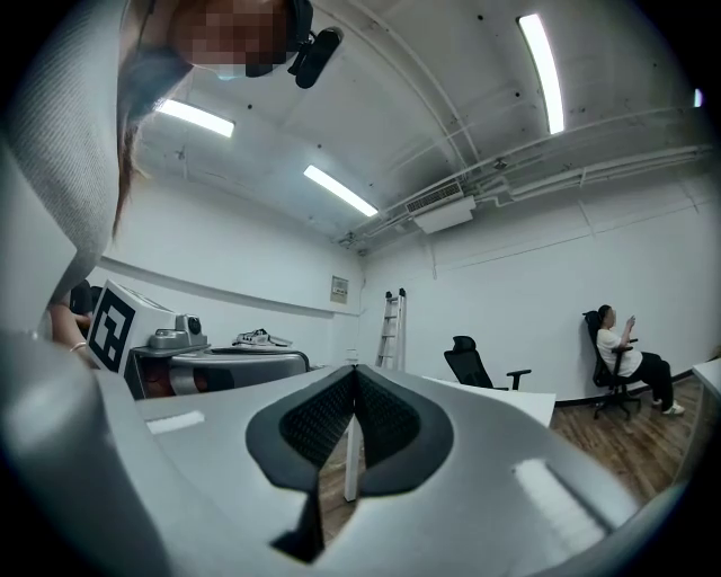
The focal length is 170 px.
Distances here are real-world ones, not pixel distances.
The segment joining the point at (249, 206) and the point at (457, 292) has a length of 11.8 ft.
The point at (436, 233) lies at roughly 9.3 ft from the camera.
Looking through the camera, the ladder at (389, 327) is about 9.7 ft away.
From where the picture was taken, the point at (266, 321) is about 7.8 ft away.
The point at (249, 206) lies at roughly 7.9 ft from the camera.
